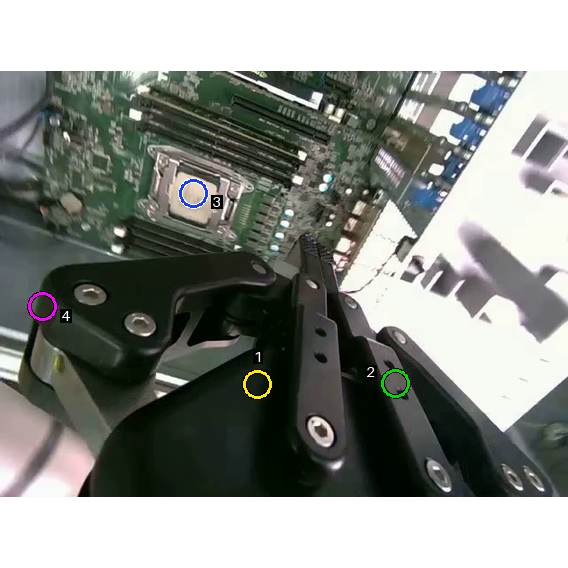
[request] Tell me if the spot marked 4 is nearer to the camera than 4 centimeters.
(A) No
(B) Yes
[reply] (A) No
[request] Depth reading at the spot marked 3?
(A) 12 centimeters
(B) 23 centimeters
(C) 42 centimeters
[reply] (B) 23 centimeters
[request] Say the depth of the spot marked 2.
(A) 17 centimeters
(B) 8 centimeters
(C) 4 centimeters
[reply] (B) 8 centimeters
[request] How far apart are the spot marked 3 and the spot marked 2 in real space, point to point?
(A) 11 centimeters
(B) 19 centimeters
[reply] (B) 19 centimeters
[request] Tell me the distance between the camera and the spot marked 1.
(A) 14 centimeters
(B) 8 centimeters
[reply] (B) 8 centimeters
